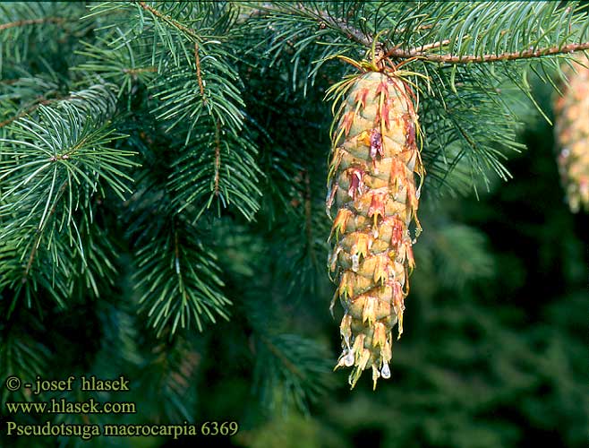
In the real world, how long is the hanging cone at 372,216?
It measures roughly 6 in.
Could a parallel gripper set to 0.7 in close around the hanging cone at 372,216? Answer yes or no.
No
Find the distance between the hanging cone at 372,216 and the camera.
17 in.
